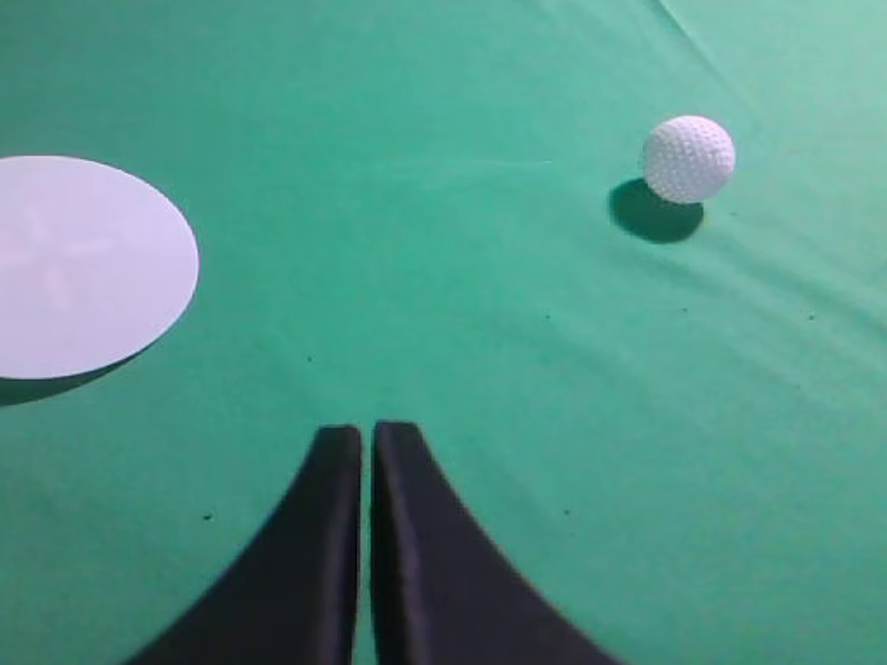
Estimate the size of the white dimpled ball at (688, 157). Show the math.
True size ≈ 3.9 cm
Edge pixels: (688, 116), (688, 203)
Apparent size = 203 − 116 = 87 px
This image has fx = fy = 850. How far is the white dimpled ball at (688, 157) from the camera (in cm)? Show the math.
Depth = focal length × true size ÷ apparent size = 850 × 3.9 ÷ 87 = 38.1 cm
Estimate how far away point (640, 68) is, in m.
0.488
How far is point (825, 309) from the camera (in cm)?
36.0
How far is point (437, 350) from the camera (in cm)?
33.1
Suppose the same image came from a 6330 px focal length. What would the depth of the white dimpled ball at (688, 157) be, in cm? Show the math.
Depth = focal length × true size ÷ apparent size = 6330 × 3.9 ÷ 87 = 283.8 cm
